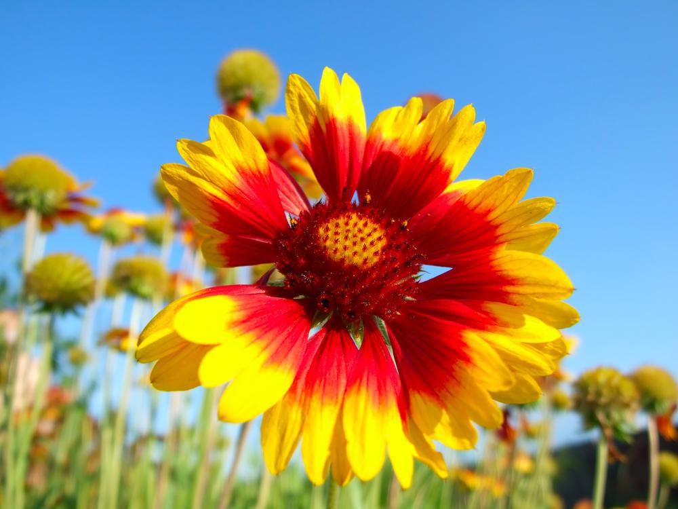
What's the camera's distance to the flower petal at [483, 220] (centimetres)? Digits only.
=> 12.6
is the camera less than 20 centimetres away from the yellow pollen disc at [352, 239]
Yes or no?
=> Yes
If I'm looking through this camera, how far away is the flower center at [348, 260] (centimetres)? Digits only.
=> 12.4
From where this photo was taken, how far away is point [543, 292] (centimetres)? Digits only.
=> 11.6
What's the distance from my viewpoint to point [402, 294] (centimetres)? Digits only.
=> 12.7
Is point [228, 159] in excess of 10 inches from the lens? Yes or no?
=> No
